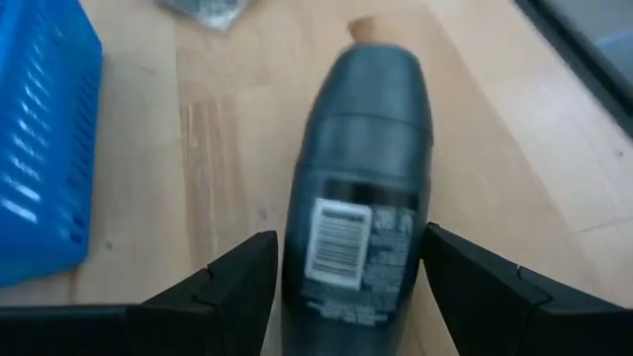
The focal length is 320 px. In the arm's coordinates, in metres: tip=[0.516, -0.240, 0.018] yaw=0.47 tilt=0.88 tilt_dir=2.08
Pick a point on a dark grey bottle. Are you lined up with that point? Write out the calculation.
Dark grey bottle: pixel (371, 148)
Where the gripper would land if it went straight down: (348, 237)
Error right in the image ≈ 0.007 m
Error up in the image ≈ 0.016 m
Image right, in the arm's axes = (cos(yaw), sin(yaw)) = (cos(0.47), sin(0.47)) = (0.892, 0.453)
Image up, in the arm's axes = (-sin(yaw), cos(yaw)) = (-0.453, 0.892)
Move = error right × image right + error up × image up = 0.007 × (0.892, 0.453) + 0.016 × (-0.453, 0.892) = (-0.001, 0.017) m
Target = tip + move = (0.516, -0.240) + (-0.001, 0.017) = (0.515, -0.223) m
Distance to move = √((-0.001)² + 0.017²) = 0.017 m
Lined up (within 0.02 m)? 0.017 < 0.02, so yes
